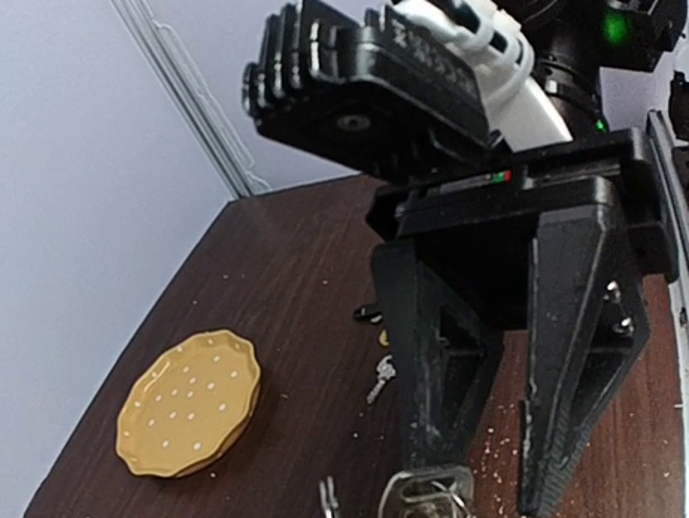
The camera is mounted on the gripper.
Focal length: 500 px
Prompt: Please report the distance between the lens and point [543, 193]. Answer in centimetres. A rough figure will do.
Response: About 13 centimetres from the camera.

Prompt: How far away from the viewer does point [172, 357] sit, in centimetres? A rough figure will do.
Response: About 59 centimetres from the camera.

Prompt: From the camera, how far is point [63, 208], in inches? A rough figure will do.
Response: The depth is 25 inches.

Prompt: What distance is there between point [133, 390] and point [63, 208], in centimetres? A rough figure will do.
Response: Just about 28 centimetres.

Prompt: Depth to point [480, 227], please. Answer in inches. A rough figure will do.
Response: That's 6 inches.

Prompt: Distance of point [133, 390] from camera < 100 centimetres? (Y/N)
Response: Y

